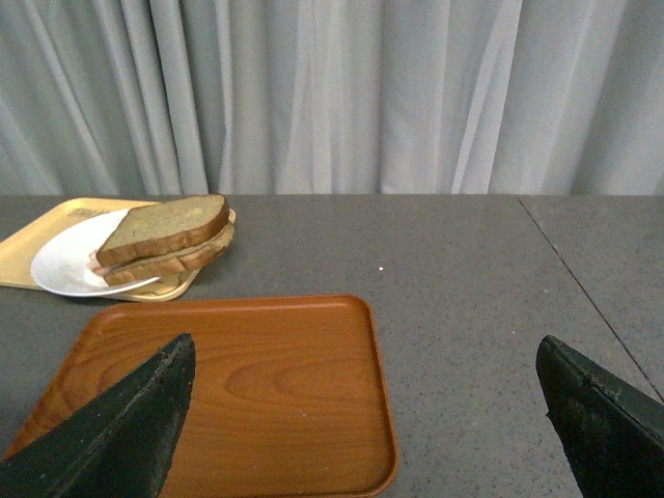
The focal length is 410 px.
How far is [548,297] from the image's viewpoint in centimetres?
48.4

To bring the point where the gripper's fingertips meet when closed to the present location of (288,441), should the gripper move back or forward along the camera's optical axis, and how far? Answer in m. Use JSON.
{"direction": "forward", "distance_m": 0.232}

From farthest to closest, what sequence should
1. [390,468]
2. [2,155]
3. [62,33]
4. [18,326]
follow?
[2,155], [62,33], [18,326], [390,468]

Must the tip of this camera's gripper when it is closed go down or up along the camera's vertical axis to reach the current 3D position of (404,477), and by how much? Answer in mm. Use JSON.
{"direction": "down", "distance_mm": 146}

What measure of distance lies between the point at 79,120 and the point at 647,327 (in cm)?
82.9

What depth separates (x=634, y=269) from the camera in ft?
1.745

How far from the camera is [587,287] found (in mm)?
499

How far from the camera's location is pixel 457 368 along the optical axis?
0.395 metres

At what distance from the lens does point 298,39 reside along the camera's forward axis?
0.560 metres

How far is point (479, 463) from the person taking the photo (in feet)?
1.044

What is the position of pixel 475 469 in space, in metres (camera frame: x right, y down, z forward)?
(0.110, 0.165, 0.314)

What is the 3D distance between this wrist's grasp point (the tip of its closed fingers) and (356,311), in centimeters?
36.5

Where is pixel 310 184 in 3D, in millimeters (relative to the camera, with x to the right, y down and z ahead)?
(-37, -119, 704)

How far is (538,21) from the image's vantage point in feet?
1.778

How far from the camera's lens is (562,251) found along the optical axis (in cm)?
56.6

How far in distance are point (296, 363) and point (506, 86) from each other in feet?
1.577

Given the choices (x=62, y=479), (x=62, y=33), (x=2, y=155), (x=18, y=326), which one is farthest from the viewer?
(x=2, y=155)

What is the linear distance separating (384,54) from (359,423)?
1.636 ft

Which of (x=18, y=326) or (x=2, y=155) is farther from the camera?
(x=2, y=155)

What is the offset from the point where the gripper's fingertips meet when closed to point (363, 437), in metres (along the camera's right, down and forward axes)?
(0.018, 0.127, 0.235)

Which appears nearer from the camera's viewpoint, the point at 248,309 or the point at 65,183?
the point at 248,309

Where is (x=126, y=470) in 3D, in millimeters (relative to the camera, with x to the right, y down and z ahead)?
(-36, 38, 72)

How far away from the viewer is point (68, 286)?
486 millimetres

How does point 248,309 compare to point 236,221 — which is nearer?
point 248,309

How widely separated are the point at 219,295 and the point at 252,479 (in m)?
0.232

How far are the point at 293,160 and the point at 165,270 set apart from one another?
0.296 metres

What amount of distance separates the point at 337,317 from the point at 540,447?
221 millimetres
